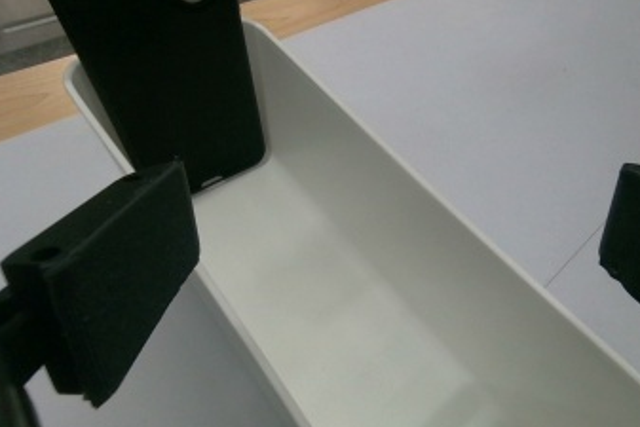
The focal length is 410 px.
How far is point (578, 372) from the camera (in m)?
0.155
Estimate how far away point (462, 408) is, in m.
0.209
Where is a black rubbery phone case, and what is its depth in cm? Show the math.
Position in the image: (158, 44)
Edge pixels: (101, 99), (242, 28)
Apparent size = sqrt((242 - 101)^2 + (99 - 28)^2) = 158 px
Physical size ≈ 7.8 cm
Depth = focal length * physical size / apparent size = 410 * 7.8 / 158 = 20.2 cm
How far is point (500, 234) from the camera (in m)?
0.281
